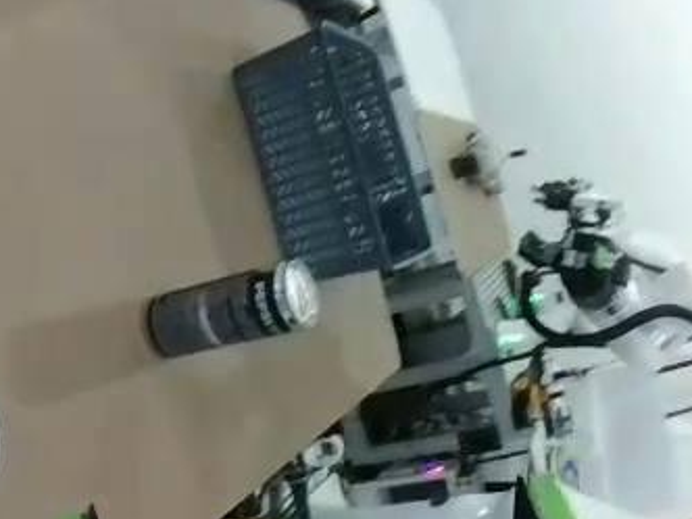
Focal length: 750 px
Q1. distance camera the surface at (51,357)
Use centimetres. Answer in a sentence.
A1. Seen from the camera, the surface at (51,357) lies at a depth of 50.3 cm.

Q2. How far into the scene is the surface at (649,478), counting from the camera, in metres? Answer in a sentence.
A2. Relative to the camera, the surface at (649,478) sits at a depth of 2.712 m.

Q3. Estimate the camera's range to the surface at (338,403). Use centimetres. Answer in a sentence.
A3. Measured from the camera, the surface at (338,403) is 93.8 cm away.

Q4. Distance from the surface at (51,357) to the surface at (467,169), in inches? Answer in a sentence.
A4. The surface at (467,169) and the surface at (51,357) are 100.5 in apart.

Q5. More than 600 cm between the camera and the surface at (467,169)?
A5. no

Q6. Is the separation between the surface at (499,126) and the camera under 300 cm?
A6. no

